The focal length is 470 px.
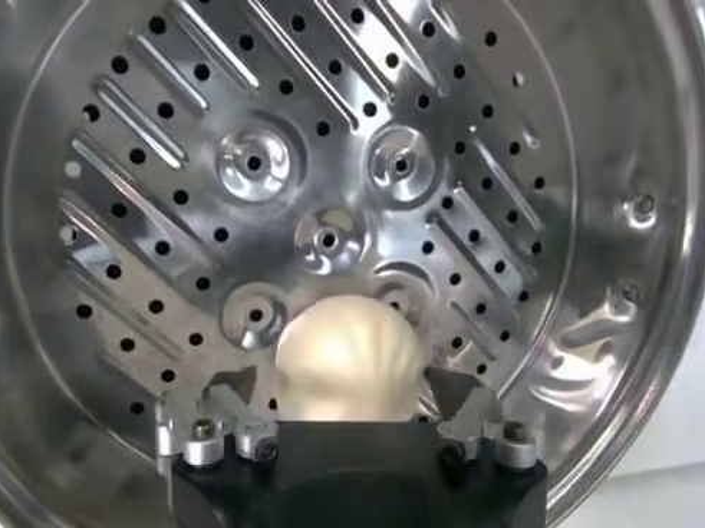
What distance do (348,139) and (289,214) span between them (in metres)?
0.045

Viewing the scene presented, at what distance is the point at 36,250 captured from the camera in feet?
0.603

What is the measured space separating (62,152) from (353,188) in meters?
0.128

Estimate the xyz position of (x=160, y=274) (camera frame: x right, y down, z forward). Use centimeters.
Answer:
(-8.8, 0.5, 20.9)

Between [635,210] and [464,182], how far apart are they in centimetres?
8.1

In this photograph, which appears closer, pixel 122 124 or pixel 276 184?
pixel 122 124

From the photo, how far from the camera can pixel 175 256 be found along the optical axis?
0.210m

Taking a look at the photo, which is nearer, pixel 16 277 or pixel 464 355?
pixel 16 277

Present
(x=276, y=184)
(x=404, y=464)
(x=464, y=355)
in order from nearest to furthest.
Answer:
(x=404, y=464) < (x=276, y=184) < (x=464, y=355)

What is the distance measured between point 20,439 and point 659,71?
0.280m

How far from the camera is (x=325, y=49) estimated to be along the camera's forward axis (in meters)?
0.211

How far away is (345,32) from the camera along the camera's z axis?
212mm

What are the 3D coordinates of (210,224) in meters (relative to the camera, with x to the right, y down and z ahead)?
(-0.065, -0.018, 0.212)

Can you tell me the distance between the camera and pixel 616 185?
0.243m

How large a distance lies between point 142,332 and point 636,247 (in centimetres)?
23.9

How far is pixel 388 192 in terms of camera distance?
0.236 meters

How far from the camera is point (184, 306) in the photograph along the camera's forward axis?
0.216m

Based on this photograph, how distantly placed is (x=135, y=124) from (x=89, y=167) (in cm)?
2.6

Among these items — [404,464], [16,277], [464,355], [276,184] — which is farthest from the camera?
[464,355]

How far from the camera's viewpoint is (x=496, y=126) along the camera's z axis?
0.247 meters

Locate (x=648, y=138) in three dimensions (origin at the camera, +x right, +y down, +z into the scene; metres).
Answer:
(0.130, -0.056, 0.216)

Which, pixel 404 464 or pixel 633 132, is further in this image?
pixel 633 132

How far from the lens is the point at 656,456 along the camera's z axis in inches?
21.90
